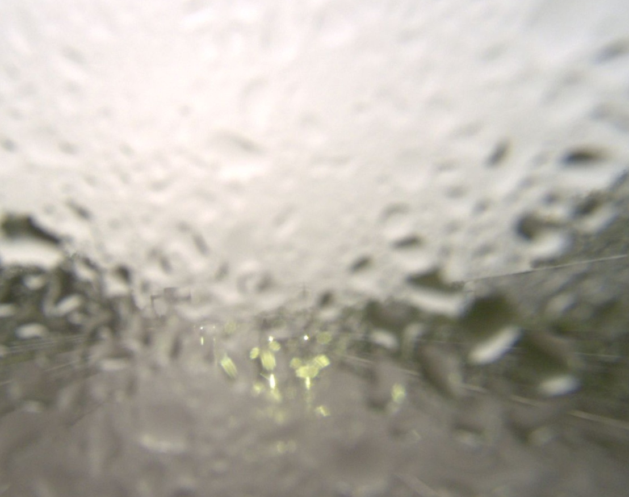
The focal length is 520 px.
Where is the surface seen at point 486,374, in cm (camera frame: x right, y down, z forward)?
(381, 301, 1298)

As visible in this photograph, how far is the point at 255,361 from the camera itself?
65.0 ft

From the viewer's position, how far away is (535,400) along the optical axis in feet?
35.0

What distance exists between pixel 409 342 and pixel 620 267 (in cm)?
1533

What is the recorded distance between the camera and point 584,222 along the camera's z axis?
5928 cm

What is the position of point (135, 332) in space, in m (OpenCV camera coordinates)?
(-22.70, 10.42, 61.06)

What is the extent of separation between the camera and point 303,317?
4123 cm

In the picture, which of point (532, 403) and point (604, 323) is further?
point (604, 323)

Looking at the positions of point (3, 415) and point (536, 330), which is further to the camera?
point (536, 330)

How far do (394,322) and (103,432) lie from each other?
1901 cm

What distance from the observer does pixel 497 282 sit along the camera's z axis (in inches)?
1521

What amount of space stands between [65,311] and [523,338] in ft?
194

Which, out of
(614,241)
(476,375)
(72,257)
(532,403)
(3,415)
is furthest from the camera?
(72,257)

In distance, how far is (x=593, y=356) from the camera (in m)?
11.2

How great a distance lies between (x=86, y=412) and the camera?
344 inches

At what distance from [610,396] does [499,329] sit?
5.24 m

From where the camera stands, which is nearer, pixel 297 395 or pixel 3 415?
pixel 3 415

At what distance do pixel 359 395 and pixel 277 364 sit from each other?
44.3ft

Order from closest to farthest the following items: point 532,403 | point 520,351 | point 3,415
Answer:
point 3,415
point 532,403
point 520,351

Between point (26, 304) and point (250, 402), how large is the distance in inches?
2122

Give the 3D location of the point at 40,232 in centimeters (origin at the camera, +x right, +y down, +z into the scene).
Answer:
(-3545, -243, 6134)

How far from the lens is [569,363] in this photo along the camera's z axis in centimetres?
1072

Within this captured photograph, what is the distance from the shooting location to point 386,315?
28.6m
